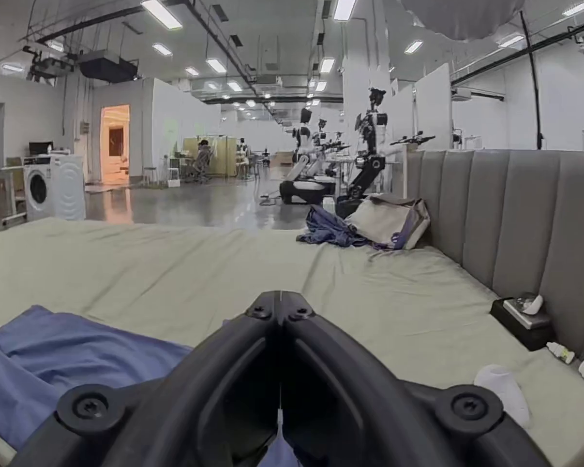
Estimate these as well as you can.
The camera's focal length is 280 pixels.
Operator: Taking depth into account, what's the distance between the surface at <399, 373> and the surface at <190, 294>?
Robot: approximately 19.0 in
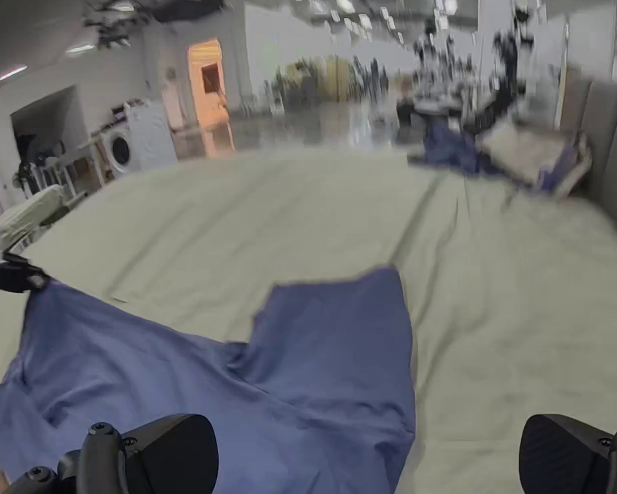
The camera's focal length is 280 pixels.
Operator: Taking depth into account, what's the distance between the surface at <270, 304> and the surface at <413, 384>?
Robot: approximately 7.2 in
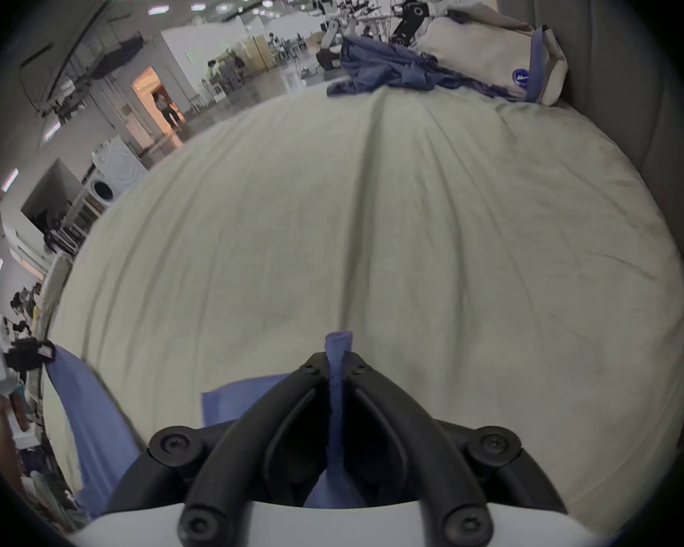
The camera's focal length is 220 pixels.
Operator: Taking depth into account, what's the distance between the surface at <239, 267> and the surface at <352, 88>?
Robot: approximately 15.2 in
